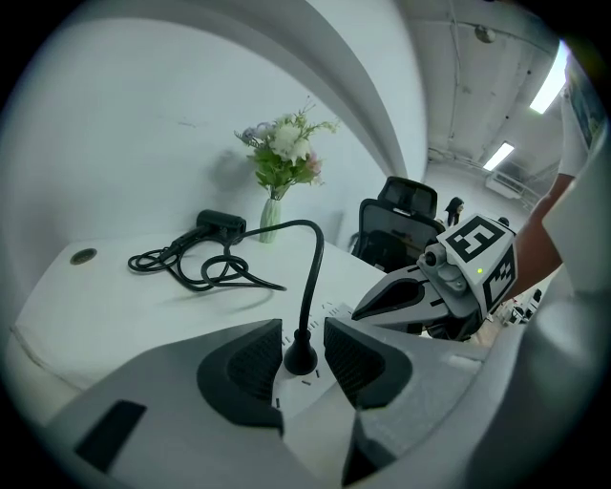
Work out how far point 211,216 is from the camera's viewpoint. 32.3 centimeters
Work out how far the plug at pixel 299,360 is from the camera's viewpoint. 9.7 centimeters
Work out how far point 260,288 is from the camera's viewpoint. 23.8 centimeters
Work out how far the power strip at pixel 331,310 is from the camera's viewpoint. 18.5 centimeters
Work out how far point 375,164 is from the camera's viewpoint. 104.8 centimeters
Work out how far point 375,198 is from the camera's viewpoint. 133.1 centimeters
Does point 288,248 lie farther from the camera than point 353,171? no
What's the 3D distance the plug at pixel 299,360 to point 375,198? 153.2 centimeters
